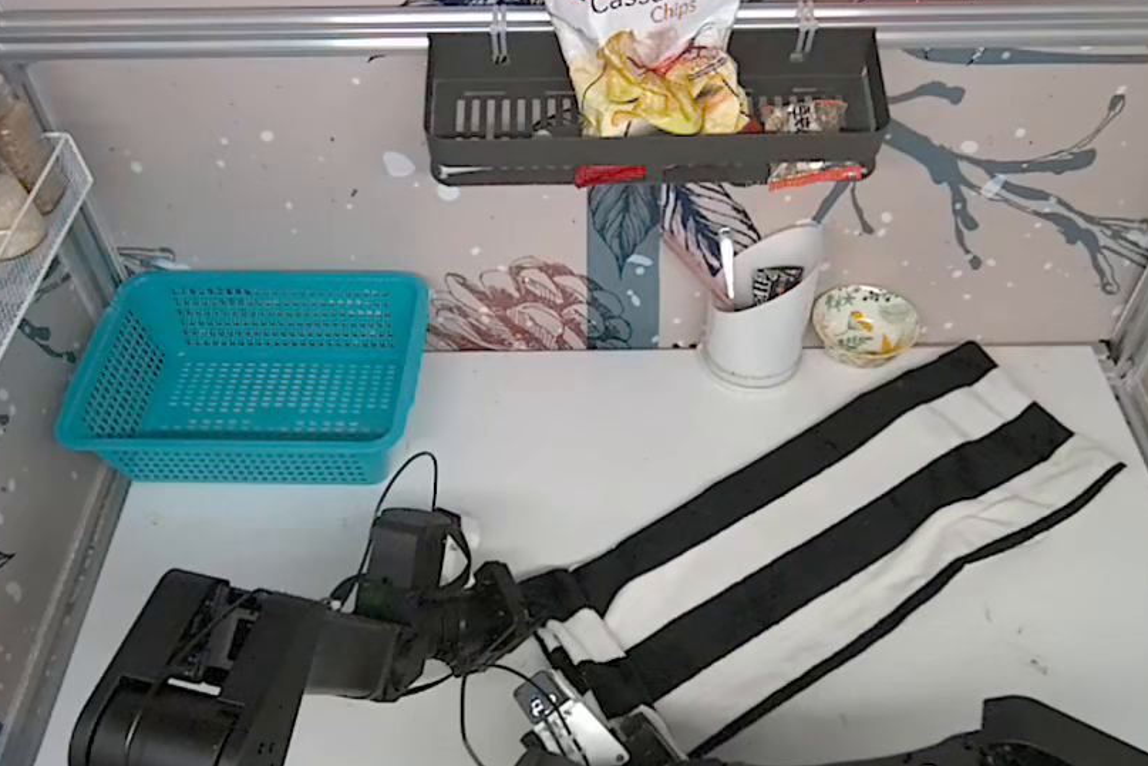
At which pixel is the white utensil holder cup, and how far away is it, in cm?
(754, 339), 115.9 cm
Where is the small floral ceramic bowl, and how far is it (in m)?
(855, 322), 1.260 m
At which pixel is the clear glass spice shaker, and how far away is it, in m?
(14, 133), 0.865 m
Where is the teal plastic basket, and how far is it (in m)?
(179, 378), 1.230 m
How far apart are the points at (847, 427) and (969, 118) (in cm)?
34.7
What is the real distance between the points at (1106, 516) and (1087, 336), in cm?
28.5
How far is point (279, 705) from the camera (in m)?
0.545
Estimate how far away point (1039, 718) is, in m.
0.507
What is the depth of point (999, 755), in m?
0.507
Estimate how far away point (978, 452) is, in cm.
111.2
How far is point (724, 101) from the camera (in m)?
0.900
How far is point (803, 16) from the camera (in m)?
0.928
